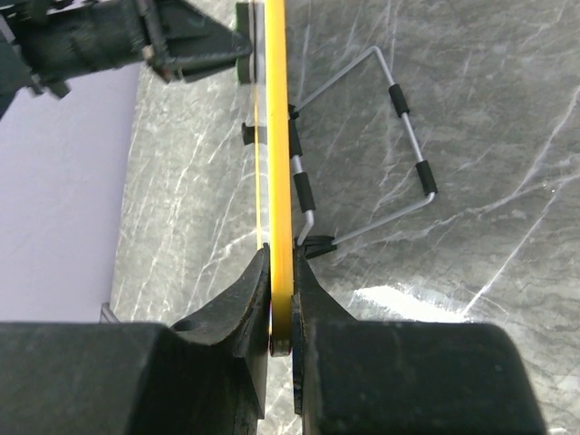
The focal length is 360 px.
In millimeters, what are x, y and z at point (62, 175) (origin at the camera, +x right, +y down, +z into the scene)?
(-454, -78, 681)

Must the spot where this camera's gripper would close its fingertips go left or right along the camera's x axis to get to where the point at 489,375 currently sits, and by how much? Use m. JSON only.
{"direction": "right", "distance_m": 0.022}

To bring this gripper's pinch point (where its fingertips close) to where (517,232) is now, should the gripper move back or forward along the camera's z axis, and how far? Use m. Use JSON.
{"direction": "forward", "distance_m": 0.087}

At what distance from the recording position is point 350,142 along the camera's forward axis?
0.335m

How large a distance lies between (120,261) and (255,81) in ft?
1.824

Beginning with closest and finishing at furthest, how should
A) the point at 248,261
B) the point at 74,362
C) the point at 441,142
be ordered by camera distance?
the point at 74,362 → the point at 441,142 → the point at 248,261

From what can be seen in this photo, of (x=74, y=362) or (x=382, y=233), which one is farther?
(x=382, y=233)

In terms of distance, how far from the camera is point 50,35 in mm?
318

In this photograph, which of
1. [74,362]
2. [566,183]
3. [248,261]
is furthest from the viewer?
[248,261]

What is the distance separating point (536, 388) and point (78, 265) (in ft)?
2.628

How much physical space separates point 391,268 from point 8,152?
68.6 cm

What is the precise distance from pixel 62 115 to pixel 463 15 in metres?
0.689

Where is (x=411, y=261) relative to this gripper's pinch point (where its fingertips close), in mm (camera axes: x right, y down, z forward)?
(98, 19, 139)

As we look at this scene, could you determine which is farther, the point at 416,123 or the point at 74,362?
the point at 416,123

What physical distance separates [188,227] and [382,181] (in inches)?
13.30

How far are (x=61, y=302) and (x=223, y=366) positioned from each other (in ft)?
2.813

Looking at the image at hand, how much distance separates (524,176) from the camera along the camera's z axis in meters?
0.235

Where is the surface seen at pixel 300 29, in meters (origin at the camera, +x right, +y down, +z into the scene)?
(0.003, -0.204, 0.387)

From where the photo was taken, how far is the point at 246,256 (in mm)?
438

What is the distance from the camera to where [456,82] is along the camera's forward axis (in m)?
0.268

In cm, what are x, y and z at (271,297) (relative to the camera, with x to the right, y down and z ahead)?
(-0.7, 2.2, 9.7)

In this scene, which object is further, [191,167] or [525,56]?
[191,167]

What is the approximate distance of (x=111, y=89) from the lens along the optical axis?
0.700 metres

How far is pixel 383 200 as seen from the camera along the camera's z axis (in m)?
0.308

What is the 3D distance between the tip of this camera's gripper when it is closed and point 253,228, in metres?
0.286

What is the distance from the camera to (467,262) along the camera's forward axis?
0.258 metres

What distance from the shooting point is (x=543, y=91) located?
0.228 meters
